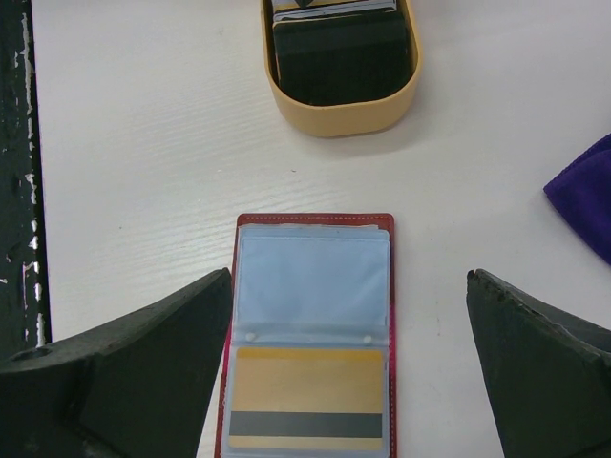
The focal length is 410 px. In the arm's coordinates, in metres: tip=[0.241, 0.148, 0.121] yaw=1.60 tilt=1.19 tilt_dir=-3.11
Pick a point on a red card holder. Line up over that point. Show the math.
Red card holder: pixel (380, 219)
Going straight down, the gripper lands at: (347, 310)
Gap right in the image ≈ 0.021 m
Gap up in the image ≈ 0.060 m
Image right, in the arm's axes = (cos(yaw), sin(yaw)) = (cos(1.60), sin(1.60)) = (-0.029, 1.000)
Image up, in the arm's axes = (-sin(yaw), cos(yaw)) = (-1.000, -0.029)
Move = gap right · image right + gap up · image up = 0.021 · (-0.029, 1.000) + 0.060 · (-1.000, -0.029) = (-0.061, 0.019) m
Target = tip + move = (0.241, 0.148) + (-0.061, 0.019) = (0.180, 0.167) m
Length of the move = √((-0.061)² + 0.019²) = 0.064 m
Lined up before moving (within 0.02 m)? 0.064 ≥ 0.02, so no
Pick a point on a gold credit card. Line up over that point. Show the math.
Gold credit card: pixel (307, 403)
Going straight down, the gripper lands at: (347, 310)
Gap right in the image ≈ -0.023 m
Gap up in the image ≈ -0.052 m
Image right, in the arm's axes = (cos(yaw), sin(yaw)) = (cos(1.60), sin(1.60)) = (-0.029, 1.000)
Image up, in the arm's axes = (-sin(yaw), cos(yaw)) = (-1.000, -0.029)
Move = gap right · image right + gap up · image up = -0.023 · (-0.029, 1.000) + (-0.052) · (-1.000, -0.029) = (0.053, -0.021) m
Target = tip + move = (0.241, 0.148) + (0.053, -0.021) = (0.294, 0.127) m
Length of the move = √(0.053² + (-0.021)²) = 0.057 m
Lined up before moving (within 0.02 m)? 0.057 ≥ 0.02, so no
